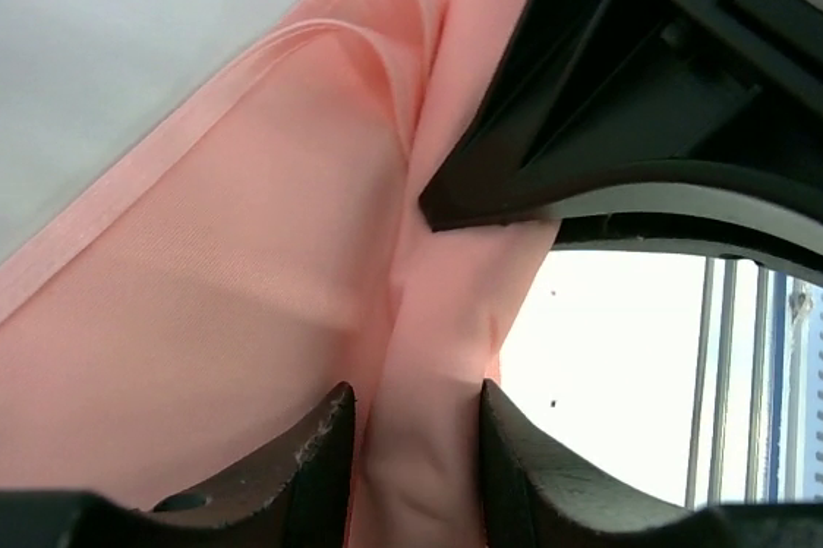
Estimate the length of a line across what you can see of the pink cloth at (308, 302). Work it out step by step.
Real span ≈ 11.1 cm
Edges: (6, 263), (507, 328)
Span in pixels = √((507 − 6)² + (328 − 263)²) = 505 px
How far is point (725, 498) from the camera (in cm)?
24.9
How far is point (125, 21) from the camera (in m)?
0.133
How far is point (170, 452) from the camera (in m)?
0.130
